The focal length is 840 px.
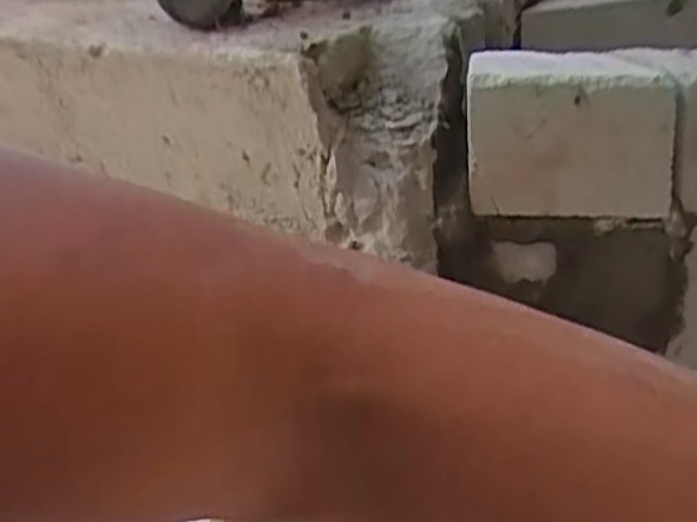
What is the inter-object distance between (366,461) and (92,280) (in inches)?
2.88

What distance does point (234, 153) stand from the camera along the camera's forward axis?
28.39 inches

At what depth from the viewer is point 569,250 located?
0.65 m

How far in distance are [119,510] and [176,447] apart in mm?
20

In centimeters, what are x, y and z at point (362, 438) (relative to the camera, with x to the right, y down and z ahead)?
(0.3, 4.0, 19.0)

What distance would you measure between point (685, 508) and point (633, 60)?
1.703 ft

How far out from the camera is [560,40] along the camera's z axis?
0.77 m

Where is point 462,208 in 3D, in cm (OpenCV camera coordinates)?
(8.9, -4.1, 65.1)

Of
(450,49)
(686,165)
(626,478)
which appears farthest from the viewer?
(450,49)

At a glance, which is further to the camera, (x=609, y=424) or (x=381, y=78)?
(x=381, y=78)

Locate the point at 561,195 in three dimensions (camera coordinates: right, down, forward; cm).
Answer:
(16.5, -5.1, 64.0)

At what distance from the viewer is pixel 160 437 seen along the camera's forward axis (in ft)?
0.58

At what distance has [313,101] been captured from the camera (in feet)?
2.08

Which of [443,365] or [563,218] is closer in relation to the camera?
[443,365]

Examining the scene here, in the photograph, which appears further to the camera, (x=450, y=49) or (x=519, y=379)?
(x=450, y=49)

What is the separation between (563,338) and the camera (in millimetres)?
200

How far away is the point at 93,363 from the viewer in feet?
0.54

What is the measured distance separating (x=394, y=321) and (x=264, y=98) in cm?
50.9

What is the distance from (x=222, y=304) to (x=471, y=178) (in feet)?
1.58

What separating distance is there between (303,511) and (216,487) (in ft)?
0.08

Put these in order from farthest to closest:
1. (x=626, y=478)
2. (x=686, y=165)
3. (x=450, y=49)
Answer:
(x=450, y=49)
(x=686, y=165)
(x=626, y=478)

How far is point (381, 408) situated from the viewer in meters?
0.19

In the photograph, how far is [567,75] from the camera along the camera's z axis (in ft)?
1.97
